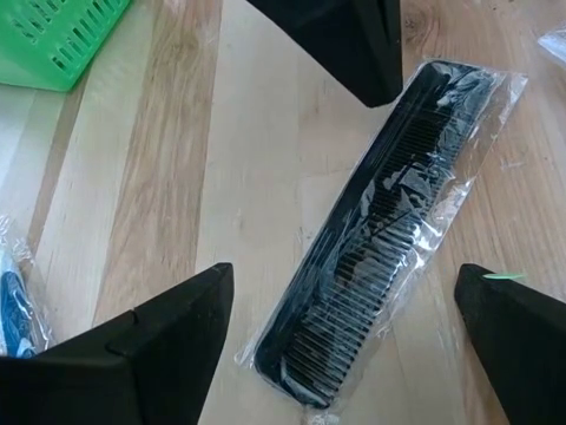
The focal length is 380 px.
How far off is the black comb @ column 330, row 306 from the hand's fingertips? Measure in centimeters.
1.7cm

